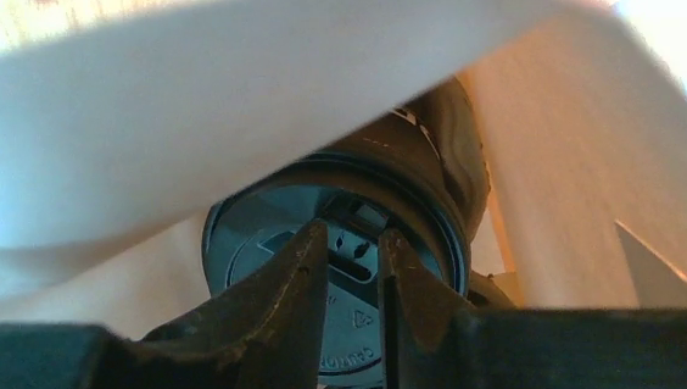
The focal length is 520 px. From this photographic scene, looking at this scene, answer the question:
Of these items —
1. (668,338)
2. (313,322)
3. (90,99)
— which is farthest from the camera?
(90,99)

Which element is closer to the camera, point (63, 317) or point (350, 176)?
point (350, 176)

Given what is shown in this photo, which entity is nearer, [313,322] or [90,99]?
[313,322]

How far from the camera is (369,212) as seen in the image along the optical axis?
20.1 cm

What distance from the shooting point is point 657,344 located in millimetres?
32

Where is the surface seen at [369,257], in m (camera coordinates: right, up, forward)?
(0.010, -0.023, 0.190)

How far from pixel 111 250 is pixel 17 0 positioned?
117 millimetres

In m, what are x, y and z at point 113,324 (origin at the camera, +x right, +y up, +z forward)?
(-0.108, -0.062, 0.256)

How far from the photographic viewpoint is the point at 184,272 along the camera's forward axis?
0.903ft

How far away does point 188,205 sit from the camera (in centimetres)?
26.8

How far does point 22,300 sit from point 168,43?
5.27 inches

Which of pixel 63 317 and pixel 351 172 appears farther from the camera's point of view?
pixel 63 317

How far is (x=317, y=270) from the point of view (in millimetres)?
130

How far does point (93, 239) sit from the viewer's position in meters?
0.248

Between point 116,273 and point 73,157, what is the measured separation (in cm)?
5.8

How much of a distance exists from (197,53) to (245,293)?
201 millimetres

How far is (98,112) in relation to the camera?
0.245m

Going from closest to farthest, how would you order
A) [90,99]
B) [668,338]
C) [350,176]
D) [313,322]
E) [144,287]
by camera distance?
[668,338] < [313,322] < [350,176] < [90,99] < [144,287]

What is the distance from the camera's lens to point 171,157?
0.854 feet

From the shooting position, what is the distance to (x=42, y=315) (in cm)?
24.0

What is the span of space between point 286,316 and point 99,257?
0.631 feet

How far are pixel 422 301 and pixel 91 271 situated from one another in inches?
8.22

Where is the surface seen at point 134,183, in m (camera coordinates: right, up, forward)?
(-0.099, 0.006, 0.255)
